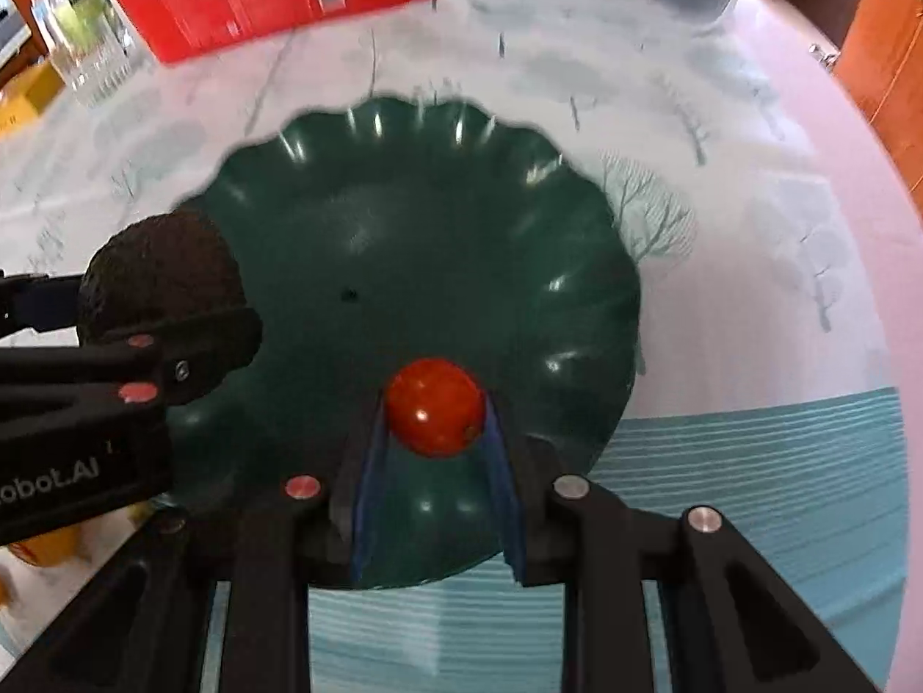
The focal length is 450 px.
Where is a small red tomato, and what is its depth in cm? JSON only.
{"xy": [434, 403], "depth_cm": 11.1}
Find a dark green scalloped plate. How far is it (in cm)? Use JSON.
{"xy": [389, 231], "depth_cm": 21.7}
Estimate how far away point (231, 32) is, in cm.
34.8
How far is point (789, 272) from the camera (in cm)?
18.7
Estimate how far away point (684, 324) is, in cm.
18.4
